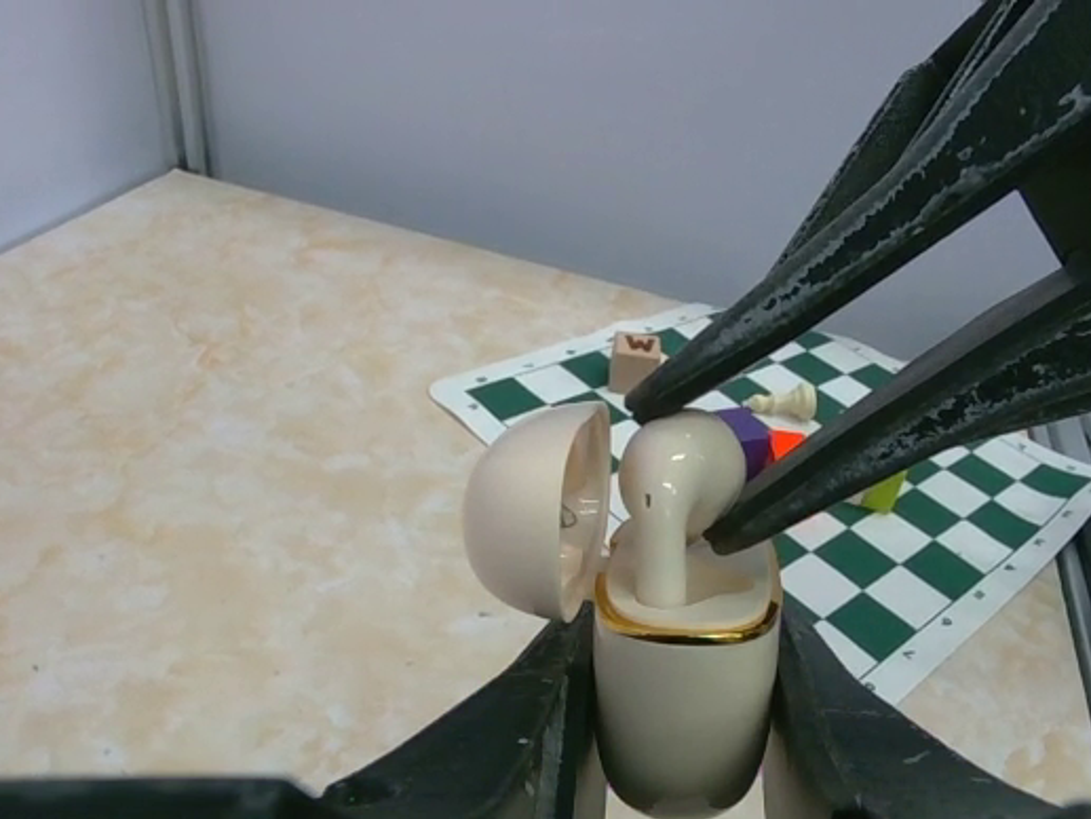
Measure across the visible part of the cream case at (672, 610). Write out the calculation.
True span ≈ 4.7 cm
Opposite edges: (544, 409), (763, 751)
Span in pixels = √((763 - 544)² + (751 - 409)²) = 406 px
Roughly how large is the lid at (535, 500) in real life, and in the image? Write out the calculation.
True span ≈ 2.3 cm
Opposite edges: (526, 610), (544, 411)
Span in pixels = √((544 - 526)² + (610 - 411)²) = 200 px
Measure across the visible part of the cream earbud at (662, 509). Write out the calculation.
True span ≈ 2.0 cm
Opposite edges: (635, 565), (709, 415)
Span in pixels = √((709 - 635)² + (565 - 415)²) = 167 px
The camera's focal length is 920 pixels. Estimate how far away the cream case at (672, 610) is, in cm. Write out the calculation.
Depth = focal length · true span / span in pixels = 920 · 4.7 / 406 = 10.7 cm
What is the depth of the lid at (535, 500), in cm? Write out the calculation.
Depth = focal length · true span / span in pixels = 920 · 2.3 / 200 = 10.6 cm
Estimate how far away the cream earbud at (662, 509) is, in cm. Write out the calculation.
Depth = focal length · true span / span in pixels = 920 · 2.0 / 167 = 11.0 cm
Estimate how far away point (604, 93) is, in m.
0.70
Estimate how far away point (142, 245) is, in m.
0.64
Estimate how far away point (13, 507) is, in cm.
42.5
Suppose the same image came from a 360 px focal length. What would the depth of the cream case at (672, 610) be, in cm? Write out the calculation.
Depth = focal length · true span / span in pixels = 360 · 4.7 / 406 = 4.2 cm
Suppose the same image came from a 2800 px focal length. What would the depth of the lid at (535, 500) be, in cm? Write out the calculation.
Depth = focal length · true span / span in pixels = 2800 · 2.3 / 200 = 32.2 cm
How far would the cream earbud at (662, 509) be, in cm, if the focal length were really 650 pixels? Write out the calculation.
Depth = focal length · true span / span in pixels = 650 · 2.0 / 167 = 7.8 cm
